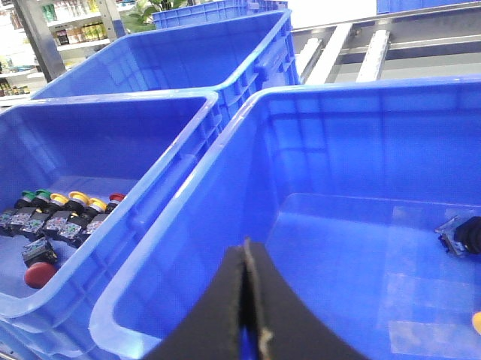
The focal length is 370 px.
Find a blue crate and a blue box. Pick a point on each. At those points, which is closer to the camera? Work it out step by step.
Blue crate: pixel (136, 144), depth ≈ 58.6 cm
Blue box: pixel (231, 52), depth ≈ 78.6 cm
Compare the depths: 58.6 < 78.6
Closer to the camera: blue crate
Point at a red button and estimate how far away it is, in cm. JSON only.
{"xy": [39, 273], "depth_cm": 49.6}
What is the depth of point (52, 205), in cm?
60.8
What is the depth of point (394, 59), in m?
0.98
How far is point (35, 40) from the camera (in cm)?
120.0
